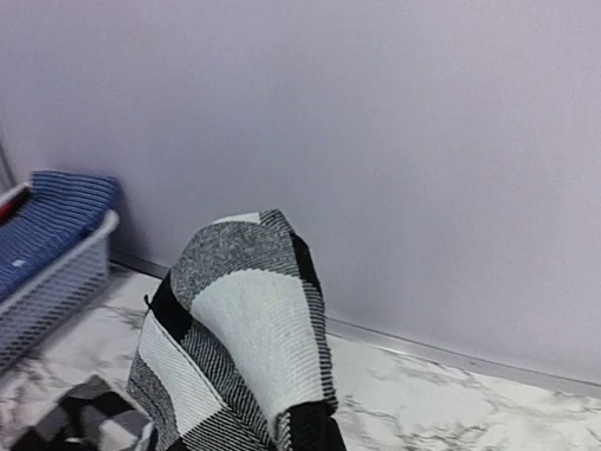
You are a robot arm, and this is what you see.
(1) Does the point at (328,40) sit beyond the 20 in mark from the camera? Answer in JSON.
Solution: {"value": false}
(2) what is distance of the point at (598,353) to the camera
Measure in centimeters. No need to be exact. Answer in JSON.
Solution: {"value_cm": 35}
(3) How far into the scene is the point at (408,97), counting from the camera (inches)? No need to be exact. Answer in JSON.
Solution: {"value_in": 12}
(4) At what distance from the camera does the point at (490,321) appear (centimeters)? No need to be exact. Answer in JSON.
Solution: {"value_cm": 39}
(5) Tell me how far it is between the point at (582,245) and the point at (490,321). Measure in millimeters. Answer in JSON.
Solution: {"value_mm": 130}
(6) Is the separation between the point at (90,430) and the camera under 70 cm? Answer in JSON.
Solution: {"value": true}
